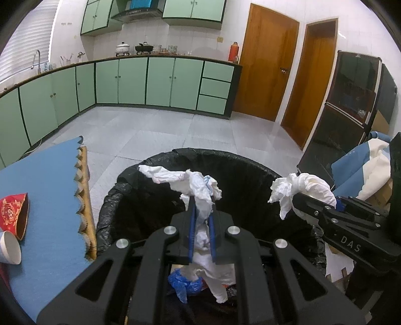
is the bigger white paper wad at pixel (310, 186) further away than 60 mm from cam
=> yes
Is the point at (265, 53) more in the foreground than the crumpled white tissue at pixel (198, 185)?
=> no
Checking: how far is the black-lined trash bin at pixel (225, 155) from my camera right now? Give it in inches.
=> 12.1 in
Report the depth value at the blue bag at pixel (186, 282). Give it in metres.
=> 0.240 m
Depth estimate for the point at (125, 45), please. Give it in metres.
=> 1.615 m
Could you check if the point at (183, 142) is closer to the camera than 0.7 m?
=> no
